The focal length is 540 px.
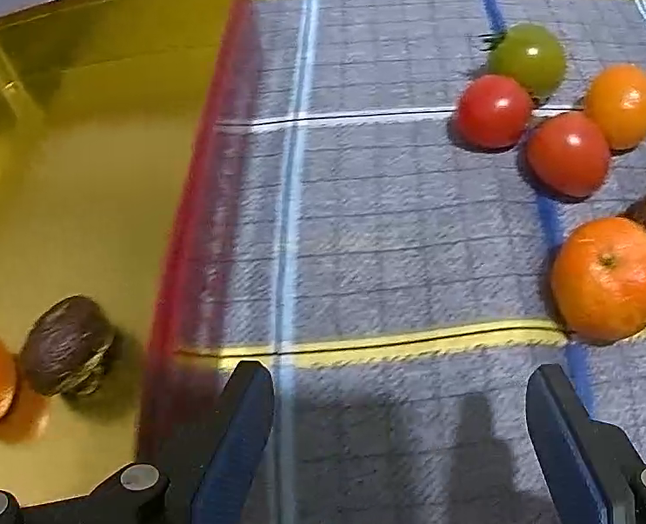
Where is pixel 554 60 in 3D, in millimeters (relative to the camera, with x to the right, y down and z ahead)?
(98, -87, 202)

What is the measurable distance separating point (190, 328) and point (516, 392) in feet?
0.34

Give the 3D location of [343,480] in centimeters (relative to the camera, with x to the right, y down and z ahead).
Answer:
(0.5, 6.8, 15.7)

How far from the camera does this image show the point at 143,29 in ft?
0.84

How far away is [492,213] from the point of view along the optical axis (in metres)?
0.20

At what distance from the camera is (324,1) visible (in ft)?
0.93

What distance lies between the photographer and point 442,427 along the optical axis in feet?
0.53

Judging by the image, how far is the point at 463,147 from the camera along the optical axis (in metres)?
0.22

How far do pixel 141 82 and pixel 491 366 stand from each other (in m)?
0.22

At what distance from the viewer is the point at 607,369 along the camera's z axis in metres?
0.16

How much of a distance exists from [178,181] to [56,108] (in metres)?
0.11

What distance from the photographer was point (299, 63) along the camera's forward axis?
0.839 ft

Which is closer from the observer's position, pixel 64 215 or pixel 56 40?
pixel 64 215

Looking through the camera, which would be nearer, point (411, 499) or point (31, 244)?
point (411, 499)

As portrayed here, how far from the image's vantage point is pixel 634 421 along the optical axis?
0.496 ft

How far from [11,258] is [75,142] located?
0.223ft

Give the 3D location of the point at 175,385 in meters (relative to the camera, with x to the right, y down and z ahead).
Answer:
(-0.042, 0.034, 0.142)

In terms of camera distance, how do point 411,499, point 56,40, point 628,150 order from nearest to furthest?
point 411,499 < point 628,150 < point 56,40

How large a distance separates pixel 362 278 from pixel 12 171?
193mm

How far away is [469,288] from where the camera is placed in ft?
0.60

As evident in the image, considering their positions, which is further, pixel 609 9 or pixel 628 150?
pixel 609 9

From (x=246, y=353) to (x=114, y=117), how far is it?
0.15 meters

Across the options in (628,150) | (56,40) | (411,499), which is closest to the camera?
(411,499)
